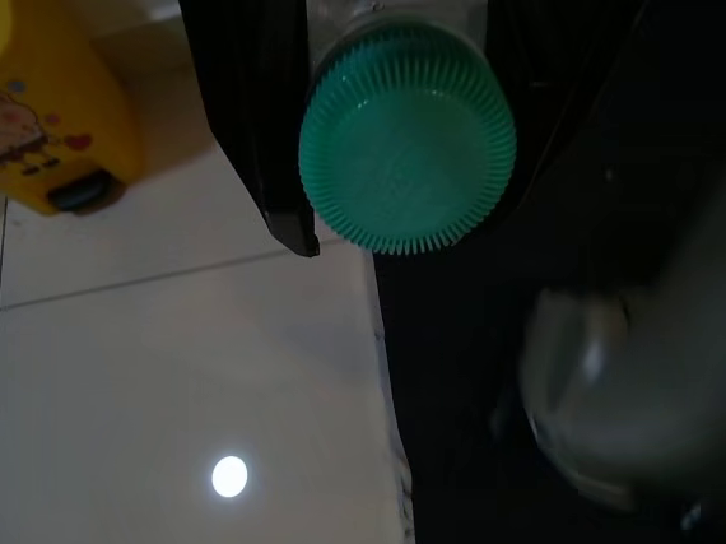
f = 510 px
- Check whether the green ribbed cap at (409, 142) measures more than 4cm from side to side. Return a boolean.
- false
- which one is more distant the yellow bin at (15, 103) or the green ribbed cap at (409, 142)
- the yellow bin
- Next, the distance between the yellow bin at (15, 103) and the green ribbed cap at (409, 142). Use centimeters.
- 55.0cm
